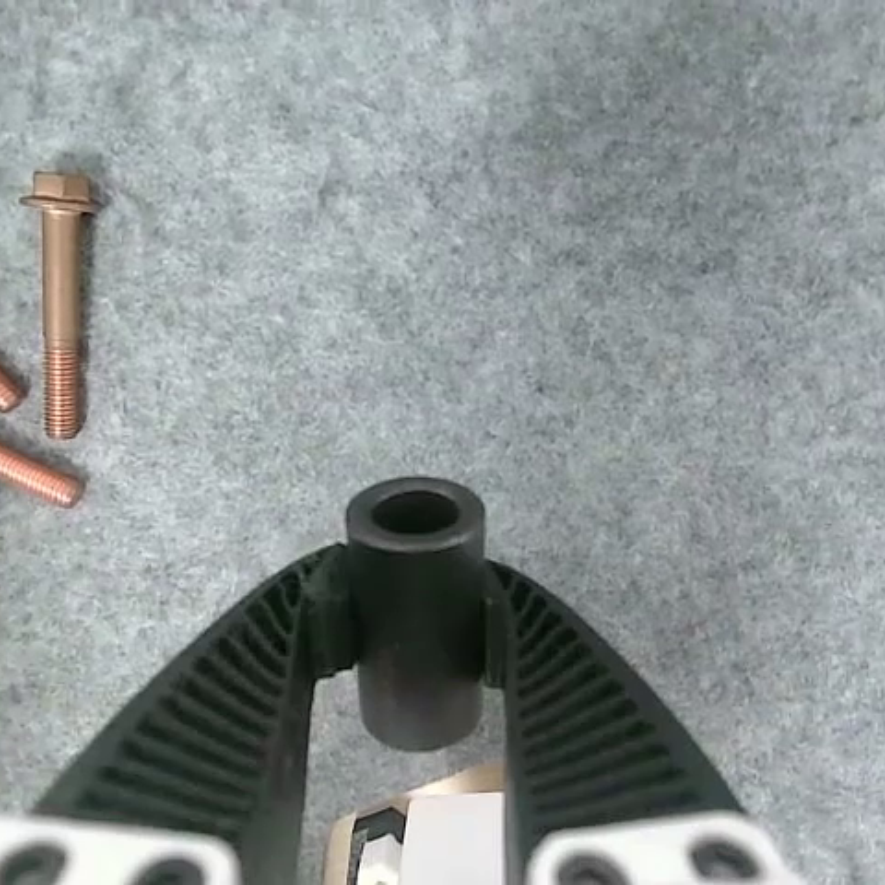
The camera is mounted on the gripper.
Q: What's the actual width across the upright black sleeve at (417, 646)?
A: 1.9 cm
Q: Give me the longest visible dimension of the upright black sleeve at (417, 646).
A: 4.3 cm
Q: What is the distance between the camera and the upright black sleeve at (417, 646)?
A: 11.9 cm
